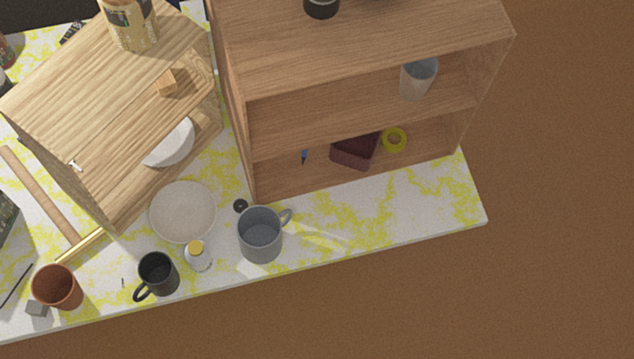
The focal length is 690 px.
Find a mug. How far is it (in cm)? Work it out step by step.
Position in the image: (261, 232)
Endpoints: (250, 262), (268, 206)
Size in the image = √((268 − 250)² + (262 − 206)²) = 59 px
Real size ≈ 12.2 cm
Distance from the camera = focal length × real size ÷ size in the image = 690 × 12.2 ÷ 59 = 142.7 cm
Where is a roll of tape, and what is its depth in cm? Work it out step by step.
Position in the image: (397, 134)
Endpoints: (382, 135), (405, 144)
Size in the image = √((405 − 382)² + (144 − 135)²) = 25 px
Real size ≈ 5.4 cm
Distance from the camera = focal length × real size ÷ size in the image = 690 × 5.4 ÷ 25 = 149.0 cm
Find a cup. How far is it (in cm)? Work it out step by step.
Position in the image: (418, 70)
Endpoints: (400, 78), (433, 78)
Size in the image = 433 − 400 = 33 px
Real size ≈ 6.2 cm
Distance from the camera = focal length × real size ÷ size in the image = 690 × 6.2 ÷ 33 = 129.6 cm
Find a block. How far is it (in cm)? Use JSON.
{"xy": [36, 309], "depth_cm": 133.5}
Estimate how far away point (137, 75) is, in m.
1.157
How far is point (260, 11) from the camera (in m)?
1.113
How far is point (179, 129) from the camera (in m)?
1.524
